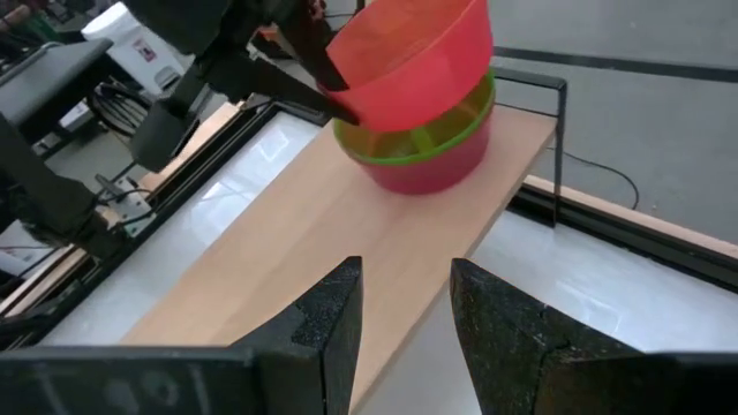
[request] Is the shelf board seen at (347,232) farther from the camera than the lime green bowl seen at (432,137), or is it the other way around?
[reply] the shelf board
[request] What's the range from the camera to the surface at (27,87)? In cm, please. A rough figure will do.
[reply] 97 cm
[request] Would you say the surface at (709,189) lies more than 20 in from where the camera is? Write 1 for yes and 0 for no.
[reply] 1
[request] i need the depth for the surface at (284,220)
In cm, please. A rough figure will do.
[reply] 32 cm
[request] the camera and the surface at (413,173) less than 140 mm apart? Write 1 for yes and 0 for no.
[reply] 0
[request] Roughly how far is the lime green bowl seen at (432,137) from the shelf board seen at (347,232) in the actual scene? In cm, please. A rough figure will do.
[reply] 10 cm
